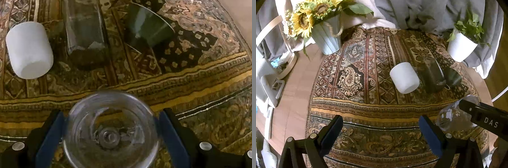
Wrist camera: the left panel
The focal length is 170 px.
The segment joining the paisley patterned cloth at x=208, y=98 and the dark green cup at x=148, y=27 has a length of 5.2 inches.
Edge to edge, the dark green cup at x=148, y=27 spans 2.4 inches.
